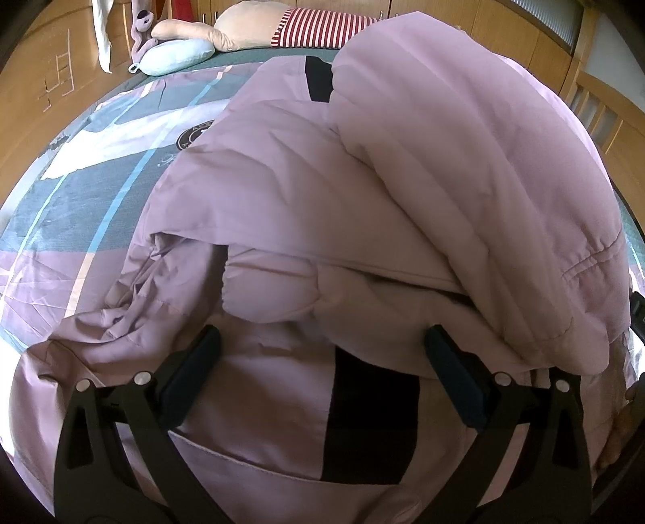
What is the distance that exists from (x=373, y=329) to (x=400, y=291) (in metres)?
0.019

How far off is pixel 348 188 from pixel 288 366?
0.076 m

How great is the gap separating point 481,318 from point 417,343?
0.105 ft

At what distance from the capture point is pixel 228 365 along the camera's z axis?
3.55 inches

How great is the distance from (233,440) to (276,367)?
1.45 inches

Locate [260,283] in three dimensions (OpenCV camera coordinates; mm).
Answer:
(-24, 11, 95)

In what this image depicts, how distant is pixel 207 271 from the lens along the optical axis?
10.6cm

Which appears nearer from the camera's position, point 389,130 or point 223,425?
point 223,425

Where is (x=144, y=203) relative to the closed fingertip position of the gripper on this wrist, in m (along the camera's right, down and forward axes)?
(-0.160, -0.082, 0.045)

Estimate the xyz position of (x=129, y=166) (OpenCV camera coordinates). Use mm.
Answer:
(-225, -105, 207)

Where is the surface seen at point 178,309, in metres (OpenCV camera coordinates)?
(-0.064, 0.024, 0.095)

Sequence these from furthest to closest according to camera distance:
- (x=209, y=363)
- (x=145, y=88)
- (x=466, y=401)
(x=145, y=88) > (x=209, y=363) > (x=466, y=401)

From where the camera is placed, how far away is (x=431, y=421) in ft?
0.271

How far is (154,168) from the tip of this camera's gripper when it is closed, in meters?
0.229

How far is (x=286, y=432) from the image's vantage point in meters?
0.076

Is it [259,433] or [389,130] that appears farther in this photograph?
[389,130]

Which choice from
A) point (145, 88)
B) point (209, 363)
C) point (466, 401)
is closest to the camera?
point (466, 401)

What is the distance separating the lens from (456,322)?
0.306 ft

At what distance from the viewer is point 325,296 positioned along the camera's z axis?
92mm

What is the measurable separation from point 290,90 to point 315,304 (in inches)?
5.89

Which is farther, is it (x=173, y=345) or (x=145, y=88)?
(x=145, y=88)

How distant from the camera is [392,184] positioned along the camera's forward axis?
0.096 meters

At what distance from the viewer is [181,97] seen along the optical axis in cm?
32.2

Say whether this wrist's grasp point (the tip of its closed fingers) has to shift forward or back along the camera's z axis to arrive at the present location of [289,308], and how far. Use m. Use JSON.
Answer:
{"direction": "back", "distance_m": 0.037}

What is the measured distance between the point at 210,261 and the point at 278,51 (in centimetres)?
76.4

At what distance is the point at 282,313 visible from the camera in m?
0.094

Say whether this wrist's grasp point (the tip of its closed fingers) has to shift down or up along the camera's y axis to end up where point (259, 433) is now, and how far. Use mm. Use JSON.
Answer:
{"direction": "down", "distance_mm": 33}
